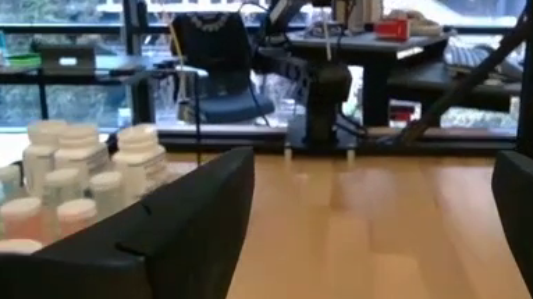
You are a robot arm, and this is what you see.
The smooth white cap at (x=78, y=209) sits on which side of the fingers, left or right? Left
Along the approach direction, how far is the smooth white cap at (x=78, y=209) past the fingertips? 0.21 m
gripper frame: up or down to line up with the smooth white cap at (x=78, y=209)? Down
